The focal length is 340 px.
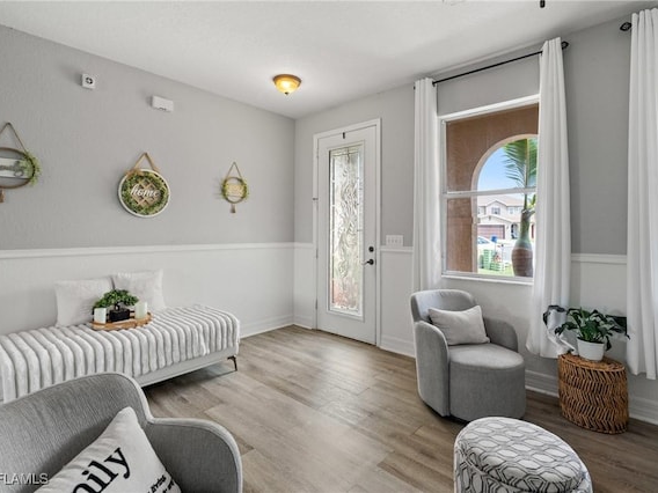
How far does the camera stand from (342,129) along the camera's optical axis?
4.20 m

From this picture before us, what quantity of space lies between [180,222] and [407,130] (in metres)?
2.63

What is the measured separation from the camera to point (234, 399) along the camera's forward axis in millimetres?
2661

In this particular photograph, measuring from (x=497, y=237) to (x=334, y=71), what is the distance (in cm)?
225

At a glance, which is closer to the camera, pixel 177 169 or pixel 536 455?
pixel 536 455

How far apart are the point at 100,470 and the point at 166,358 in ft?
6.27

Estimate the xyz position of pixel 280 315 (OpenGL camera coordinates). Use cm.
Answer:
(-65, -94, -468)

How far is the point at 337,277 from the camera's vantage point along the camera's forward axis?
4.37 meters

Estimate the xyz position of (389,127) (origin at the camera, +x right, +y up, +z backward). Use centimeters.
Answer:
(68, 132, -376)

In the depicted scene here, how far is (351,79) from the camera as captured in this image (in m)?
3.52

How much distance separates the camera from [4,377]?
209 centimetres

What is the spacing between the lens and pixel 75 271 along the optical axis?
120 inches

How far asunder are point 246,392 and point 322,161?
2.91 meters

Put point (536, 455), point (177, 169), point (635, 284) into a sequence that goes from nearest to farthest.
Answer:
point (536, 455) → point (635, 284) → point (177, 169)

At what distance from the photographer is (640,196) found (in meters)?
2.22

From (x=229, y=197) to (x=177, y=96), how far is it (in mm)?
1172

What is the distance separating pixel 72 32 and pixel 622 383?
187 inches

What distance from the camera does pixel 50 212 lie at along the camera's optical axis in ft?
9.58

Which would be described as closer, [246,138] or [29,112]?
[29,112]

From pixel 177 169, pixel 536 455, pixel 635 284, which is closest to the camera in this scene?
pixel 536 455

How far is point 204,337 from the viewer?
2951 millimetres

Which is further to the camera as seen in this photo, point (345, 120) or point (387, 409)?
point (345, 120)

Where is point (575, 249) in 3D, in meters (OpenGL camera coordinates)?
(1.92, -0.02, -2.59)
